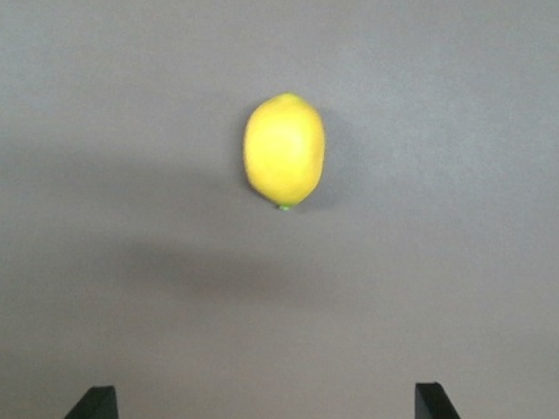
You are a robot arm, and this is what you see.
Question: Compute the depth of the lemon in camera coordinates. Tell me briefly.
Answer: Somewhere near 36.9 centimeters.

